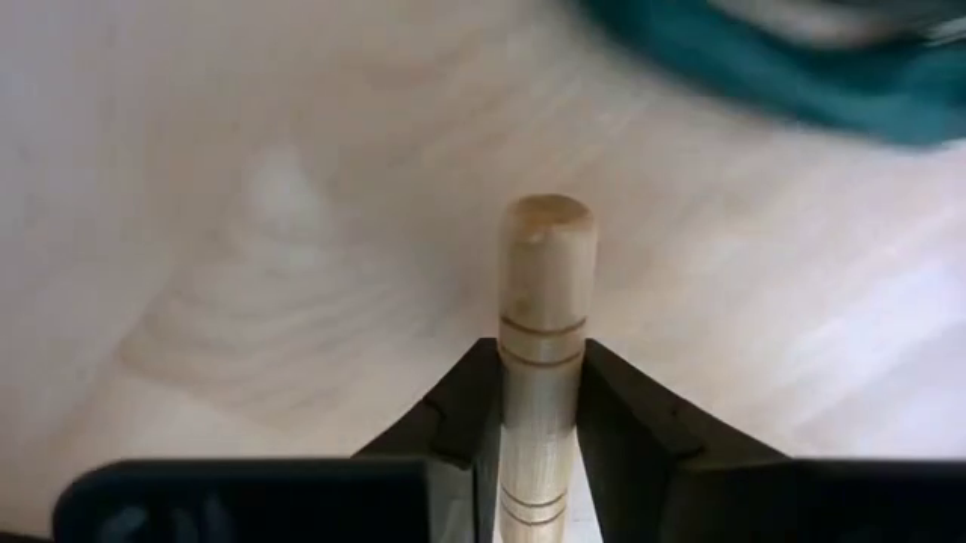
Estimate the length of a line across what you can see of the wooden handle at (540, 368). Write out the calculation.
True span ≈ 1.4 cm
Endpoints: (504, 368), (580, 368)
Span in pixels = 580 − 504 = 76 px
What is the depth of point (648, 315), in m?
0.13
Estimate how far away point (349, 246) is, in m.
0.10
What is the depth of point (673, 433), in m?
0.06
